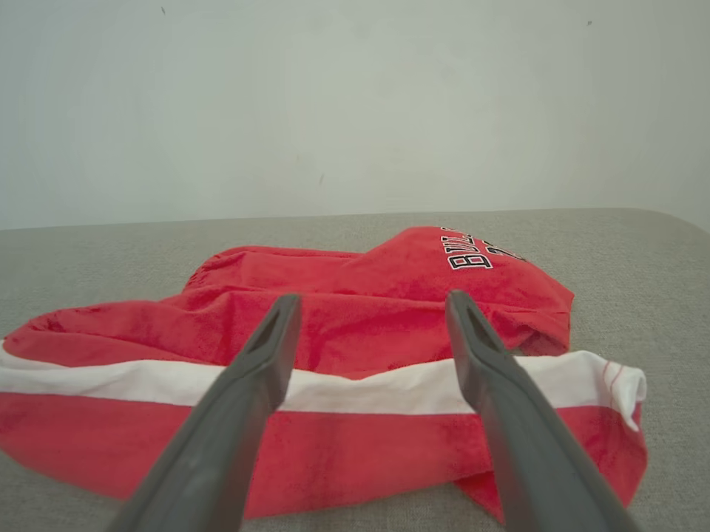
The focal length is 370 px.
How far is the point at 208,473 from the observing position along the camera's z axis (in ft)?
0.198

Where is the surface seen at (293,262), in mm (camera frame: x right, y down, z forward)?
(-44, -2, 272)

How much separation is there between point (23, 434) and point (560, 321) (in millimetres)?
271

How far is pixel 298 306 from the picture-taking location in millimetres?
109

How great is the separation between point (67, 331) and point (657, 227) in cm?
53.4

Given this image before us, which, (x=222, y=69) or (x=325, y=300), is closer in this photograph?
(x=325, y=300)

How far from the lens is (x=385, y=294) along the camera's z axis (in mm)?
230

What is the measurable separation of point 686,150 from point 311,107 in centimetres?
58.7

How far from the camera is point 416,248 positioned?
253mm

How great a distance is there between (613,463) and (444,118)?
1.706 feet

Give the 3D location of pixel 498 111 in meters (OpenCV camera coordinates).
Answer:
(0.216, -0.231, 0.538)

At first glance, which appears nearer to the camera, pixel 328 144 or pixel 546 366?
pixel 546 366

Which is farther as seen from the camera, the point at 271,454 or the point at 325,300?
the point at 325,300

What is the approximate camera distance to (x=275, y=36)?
53.7 cm

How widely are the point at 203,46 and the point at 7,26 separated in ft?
1.014

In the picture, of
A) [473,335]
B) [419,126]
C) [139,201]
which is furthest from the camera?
[139,201]

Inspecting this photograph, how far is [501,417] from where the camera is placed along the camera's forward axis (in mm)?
65

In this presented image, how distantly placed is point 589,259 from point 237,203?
548 mm

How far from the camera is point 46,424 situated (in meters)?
0.162

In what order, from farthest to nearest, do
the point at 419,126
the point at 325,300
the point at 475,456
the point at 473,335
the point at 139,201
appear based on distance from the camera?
1. the point at 139,201
2. the point at 419,126
3. the point at 325,300
4. the point at 475,456
5. the point at 473,335

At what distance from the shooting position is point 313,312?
207 mm

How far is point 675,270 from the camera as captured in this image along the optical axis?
28.6 cm

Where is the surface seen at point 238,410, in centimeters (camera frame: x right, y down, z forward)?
(-2.3, 2.9, 7.3)
